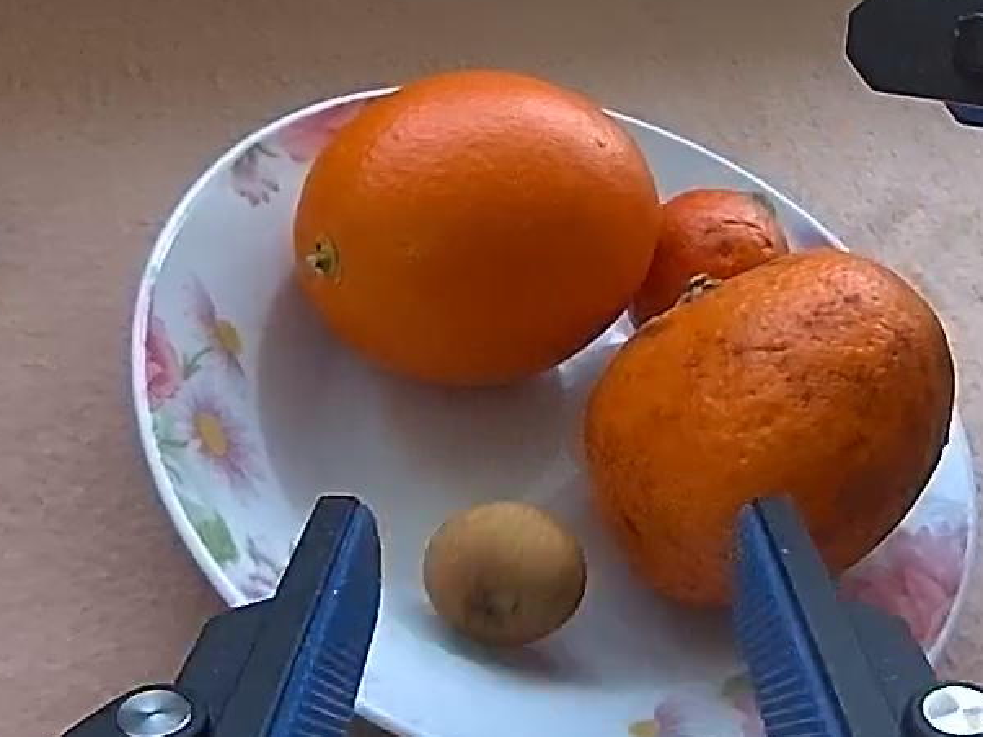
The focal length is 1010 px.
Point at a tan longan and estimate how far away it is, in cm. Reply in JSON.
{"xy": [504, 573], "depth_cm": 15.9}
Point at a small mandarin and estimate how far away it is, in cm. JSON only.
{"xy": [708, 232], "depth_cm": 21.9}
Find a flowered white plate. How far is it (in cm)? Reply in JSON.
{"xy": [209, 436], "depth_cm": 16.7}
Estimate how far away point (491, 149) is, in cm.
18.7
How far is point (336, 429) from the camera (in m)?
0.196
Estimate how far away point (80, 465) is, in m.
0.178
